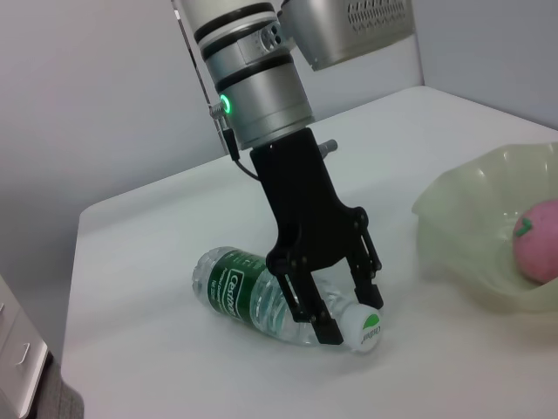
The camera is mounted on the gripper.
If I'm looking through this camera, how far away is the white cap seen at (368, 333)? approx. 0.378 meters
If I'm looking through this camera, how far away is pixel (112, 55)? approx. 0.765 meters
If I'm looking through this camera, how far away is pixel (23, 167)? approx. 0.793 meters
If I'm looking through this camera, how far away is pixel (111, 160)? approx. 0.829 meters
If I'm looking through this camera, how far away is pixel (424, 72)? approx. 0.880 meters
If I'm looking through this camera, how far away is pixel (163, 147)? approx. 0.846 meters
